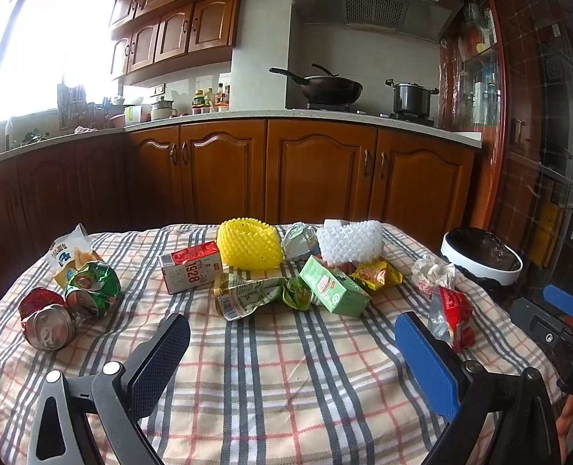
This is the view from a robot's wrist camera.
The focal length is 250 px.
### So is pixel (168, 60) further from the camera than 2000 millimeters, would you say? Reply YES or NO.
NO

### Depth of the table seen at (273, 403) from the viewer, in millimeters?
201 millimeters

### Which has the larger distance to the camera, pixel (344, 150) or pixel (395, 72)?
pixel (395, 72)

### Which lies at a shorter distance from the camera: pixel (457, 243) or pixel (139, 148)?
pixel (457, 243)

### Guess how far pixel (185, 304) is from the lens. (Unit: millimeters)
329 millimeters

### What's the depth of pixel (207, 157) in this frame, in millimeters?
1182 millimeters

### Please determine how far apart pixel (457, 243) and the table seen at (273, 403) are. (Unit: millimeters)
544 millimeters

